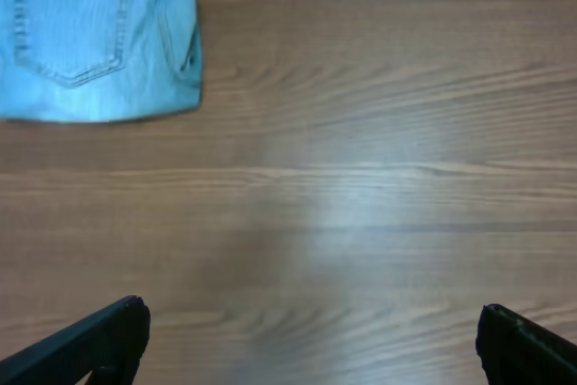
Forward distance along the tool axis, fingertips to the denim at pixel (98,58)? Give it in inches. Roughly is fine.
13

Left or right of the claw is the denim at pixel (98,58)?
left

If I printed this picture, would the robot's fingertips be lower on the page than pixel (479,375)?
no

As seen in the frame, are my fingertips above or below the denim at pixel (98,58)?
below

